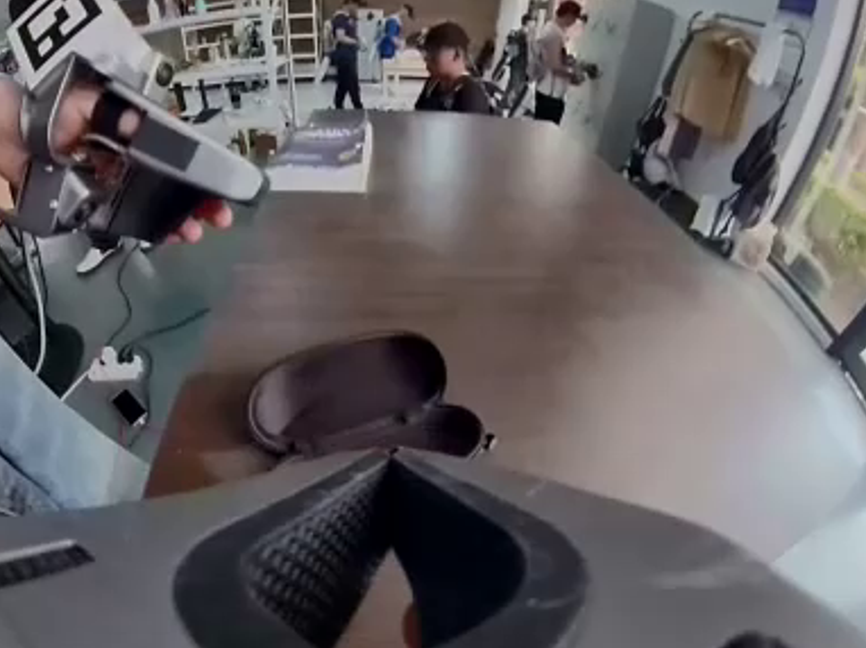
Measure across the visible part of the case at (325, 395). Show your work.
True span: about 16.3 cm
Endpoints: (247, 396), (442, 394)
Apparent span = sqrt((442 - 247)^2 + (396 - 394)^2) = 195 px
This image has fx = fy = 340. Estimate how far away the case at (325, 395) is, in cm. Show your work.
Distance from the camera = focal length * true span / apparent span = 340 * 16.3 / 195 = 28.4 cm
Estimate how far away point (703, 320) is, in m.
0.38
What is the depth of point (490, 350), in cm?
34.8
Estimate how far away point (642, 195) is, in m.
0.67
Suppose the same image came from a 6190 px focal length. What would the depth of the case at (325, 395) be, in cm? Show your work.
Distance from the camera = focal length * true span / apparent span = 6190 * 16.3 / 195 = 517.4 cm
